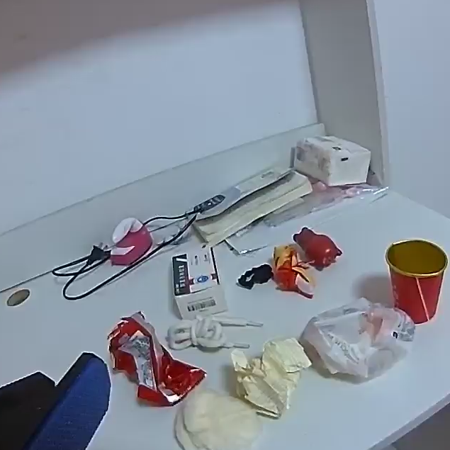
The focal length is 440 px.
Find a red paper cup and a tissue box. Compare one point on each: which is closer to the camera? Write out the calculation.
Red paper cup: at (417, 303), depth ≈ 47.2 cm
Tissue box: at (339, 162), depth ≈ 75.9 cm
Compare the depths: 47.2 < 75.9
Answer: red paper cup
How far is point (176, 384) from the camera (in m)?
0.450
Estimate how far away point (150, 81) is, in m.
0.714
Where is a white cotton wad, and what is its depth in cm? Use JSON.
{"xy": [216, 424], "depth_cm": 38.6}
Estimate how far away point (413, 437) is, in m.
0.959
